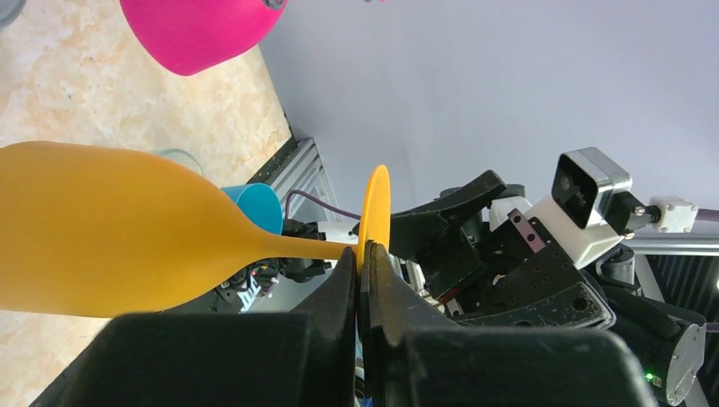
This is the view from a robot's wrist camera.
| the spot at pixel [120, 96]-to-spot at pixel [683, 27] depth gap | 90 mm |
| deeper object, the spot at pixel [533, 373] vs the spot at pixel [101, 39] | The spot at pixel [101, 39] |
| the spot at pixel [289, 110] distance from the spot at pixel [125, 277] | 716 mm |
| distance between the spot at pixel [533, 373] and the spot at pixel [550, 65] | 693 mm |
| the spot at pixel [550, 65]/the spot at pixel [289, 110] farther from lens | The spot at pixel [289, 110] |
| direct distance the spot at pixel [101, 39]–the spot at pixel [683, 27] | 772 mm |
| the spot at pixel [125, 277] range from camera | 143 mm |
